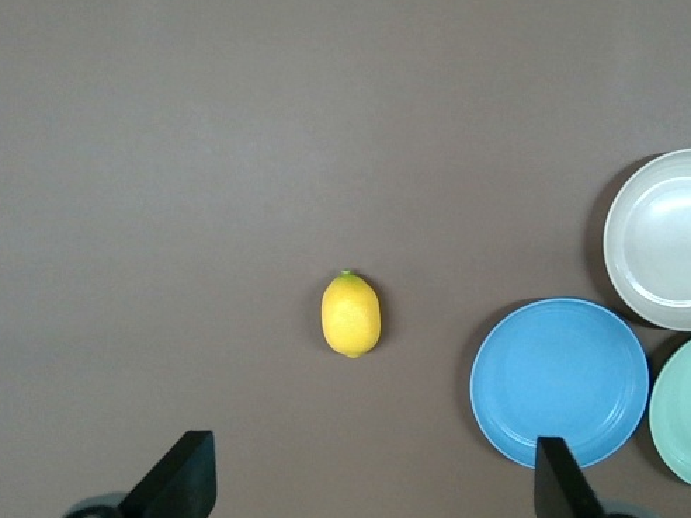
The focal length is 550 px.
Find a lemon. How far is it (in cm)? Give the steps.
Pixel: (351, 310)
Endpoints: (351, 271), (351, 357)
Span in pixels = 357 - 271 = 86 px
Actual span ~ 9.0 cm
Depth = focal length * actual span / span in pixels = 550 * 9.0 / 86 = 57.6 cm
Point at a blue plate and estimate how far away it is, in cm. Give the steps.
Pixel: (561, 369)
Endpoints: (470, 384), (647, 380)
Span in pixels = sqrt((647 - 470)**2 + (384 - 380)**2) = 177 px
Actual span ~ 19.8 cm
Depth = focal length * actual span / span in pixels = 550 * 19.8 / 177 = 61.5 cm
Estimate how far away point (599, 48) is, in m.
0.587
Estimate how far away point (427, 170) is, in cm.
60.1
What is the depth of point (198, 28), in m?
0.585
